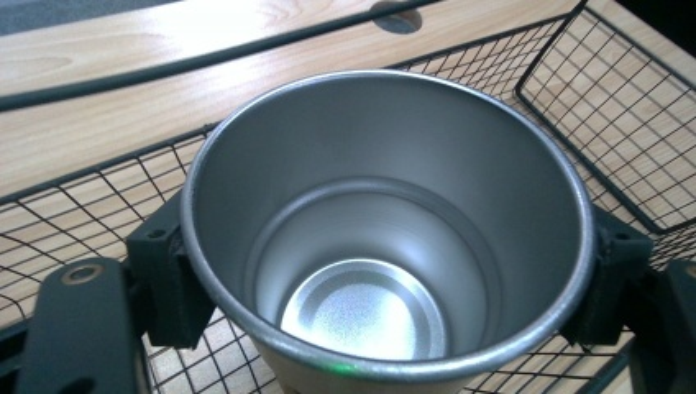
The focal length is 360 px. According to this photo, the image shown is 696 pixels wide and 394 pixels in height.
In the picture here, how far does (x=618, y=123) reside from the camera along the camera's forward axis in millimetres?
287

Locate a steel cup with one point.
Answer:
(386, 247)

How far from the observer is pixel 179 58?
0.267 meters

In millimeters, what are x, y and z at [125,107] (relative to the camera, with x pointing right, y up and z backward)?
(-150, 61, -239)

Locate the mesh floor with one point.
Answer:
(624,123)

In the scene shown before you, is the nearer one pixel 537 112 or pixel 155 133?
pixel 155 133

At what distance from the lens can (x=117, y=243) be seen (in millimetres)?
192

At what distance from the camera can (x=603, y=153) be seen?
269mm

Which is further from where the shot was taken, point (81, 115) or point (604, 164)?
point (604, 164)

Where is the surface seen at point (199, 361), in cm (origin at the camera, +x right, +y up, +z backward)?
(-7.1, -7.8, -16.8)

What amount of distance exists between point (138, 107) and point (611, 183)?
0.335 m

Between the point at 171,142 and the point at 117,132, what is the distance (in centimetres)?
12.9

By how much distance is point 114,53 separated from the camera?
0.260 m

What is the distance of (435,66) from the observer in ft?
0.977

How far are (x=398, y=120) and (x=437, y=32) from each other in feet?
0.869

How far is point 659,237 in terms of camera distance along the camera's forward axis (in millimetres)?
237

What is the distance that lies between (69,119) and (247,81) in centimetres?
11.7

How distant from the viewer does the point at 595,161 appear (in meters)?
0.262

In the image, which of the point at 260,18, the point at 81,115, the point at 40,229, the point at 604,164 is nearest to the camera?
the point at 40,229
